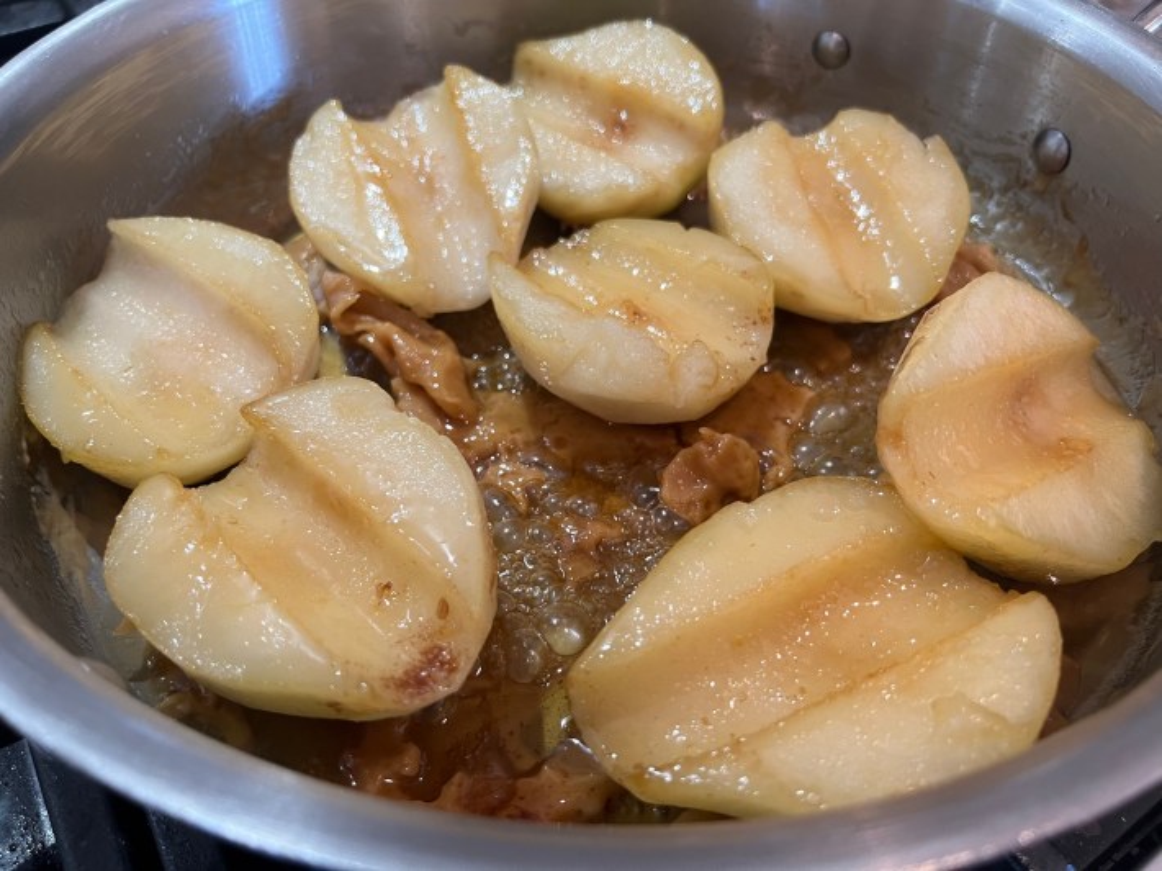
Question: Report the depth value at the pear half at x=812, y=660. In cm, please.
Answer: About 24.4 centimeters

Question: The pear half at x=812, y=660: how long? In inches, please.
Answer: About 3.1 inches

